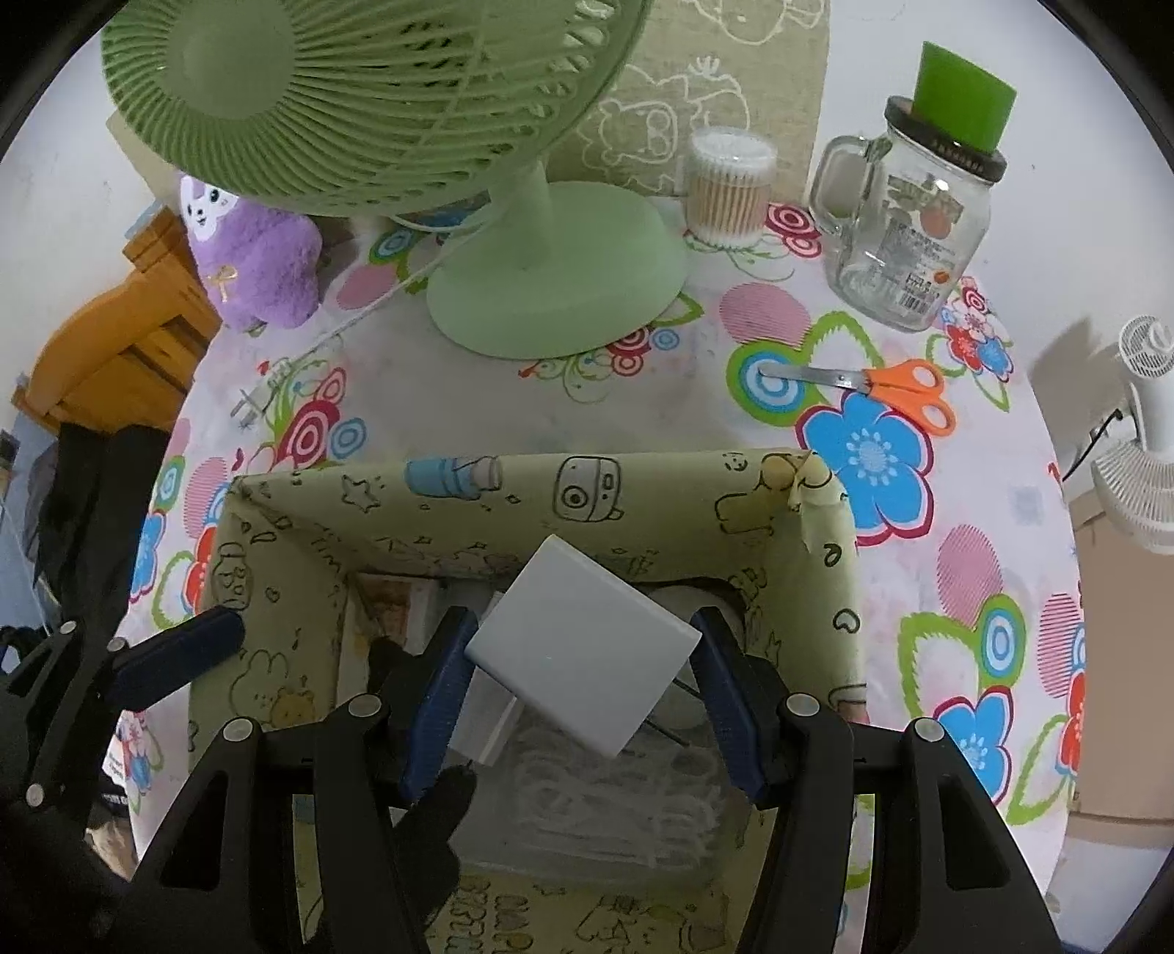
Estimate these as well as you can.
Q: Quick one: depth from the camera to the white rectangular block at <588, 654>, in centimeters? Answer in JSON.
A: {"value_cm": 9.9}
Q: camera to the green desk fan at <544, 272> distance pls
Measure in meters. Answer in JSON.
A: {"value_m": 0.239}
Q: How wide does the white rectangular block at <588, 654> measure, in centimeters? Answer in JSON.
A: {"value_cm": 4.4}
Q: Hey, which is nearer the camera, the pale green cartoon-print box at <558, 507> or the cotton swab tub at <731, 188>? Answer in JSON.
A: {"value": "pale green cartoon-print box"}
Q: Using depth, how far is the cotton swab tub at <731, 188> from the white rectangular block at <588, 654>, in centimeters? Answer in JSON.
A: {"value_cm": 26.9}
